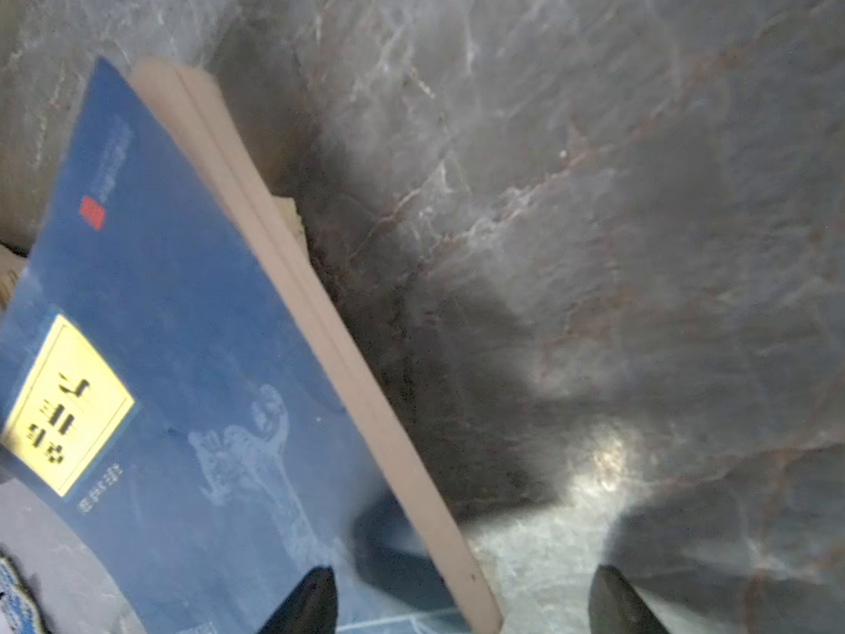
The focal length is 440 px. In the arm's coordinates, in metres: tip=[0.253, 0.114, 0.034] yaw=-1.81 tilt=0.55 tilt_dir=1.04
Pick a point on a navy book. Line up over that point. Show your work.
Navy book: at (160, 410)
Spot straight below the gripper: (454, 592)
Gap right in the image ≈ -0.086 m
Gap up in the image ≈ 0.023 m
Image right, in the arm's axes = (cos(yaw), sin(yaw)) = (cos(-1.81), sin(-1.81)) = (-0.237, -0.972)
Image up, in the arm's axes = (-sin(yaw), cos(yaw)) = (0.972, -0.237)
Move = gap right · image right + gap up · image up = -0.086 · (-0.237, -0.972) + 0.023 · (0.972, -0.237) = (0.043, 0.078) m
Goal = tip + move = (0.253, 0.114) + (0.043, 0.078) = (0.296, 0.192) m
Distance to move = √(0.043² + 0.078²) = 0.089 m
Lined up before the move (within 0.02 m)? 0.089 ≥ 0.02, so no
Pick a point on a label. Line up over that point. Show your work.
Label: at (72, 405)
Spot straight below the gripper: (454, 592)
Gap right in the image ≈ -0.133 m
Gap up in the image ≈ 0.016 m
Image right, in the arm's axes = (cos(yaw), sin(yaw)) = (cos(-1.81), sin(-1.81)) = (-0.237, -0.972)
Image up, in the arm's axes = (-sin(yaw), cos(yaw)) = (0.972, -0.237)
Move = gap right · image right + gap up · image up = -0.133 · (-0.237, -0.972) + 0.016 · (0.972, -0.237) = (0.047, 0.125) m
Goal = tip + move = (0.253, 0.114) + (0.047, 0.125) = (0.300, 0.239) m
Distance to move = √(0.047² + 0.125²) = 0.134 m
Lined up before the move (within 0.02 m)? 0.134 ≥ 0.02, so no
